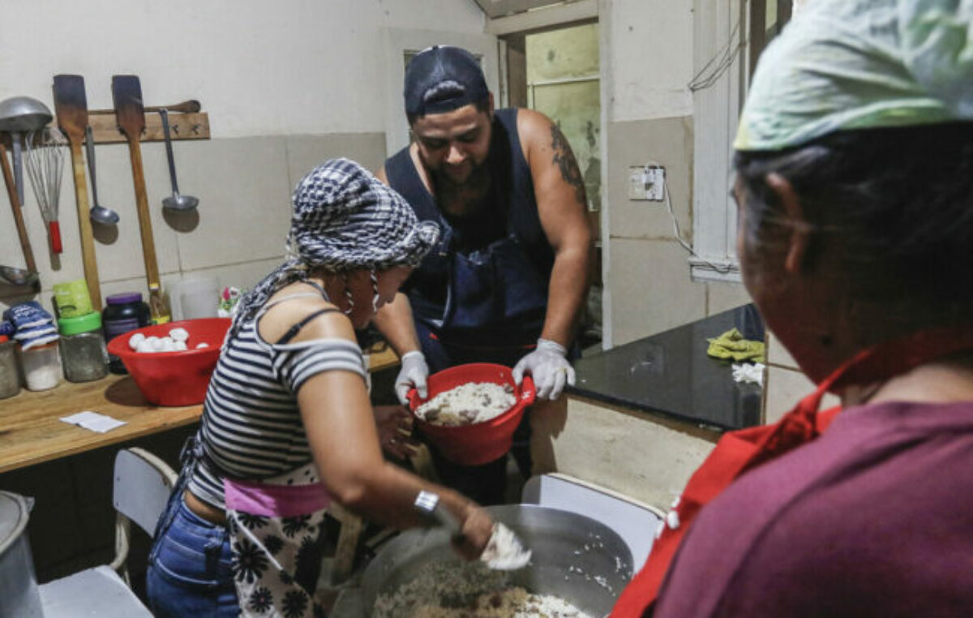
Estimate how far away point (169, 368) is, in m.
1.896
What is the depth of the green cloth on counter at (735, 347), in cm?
149.0
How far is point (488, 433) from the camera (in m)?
1.349
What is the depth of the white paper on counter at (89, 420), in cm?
184.0
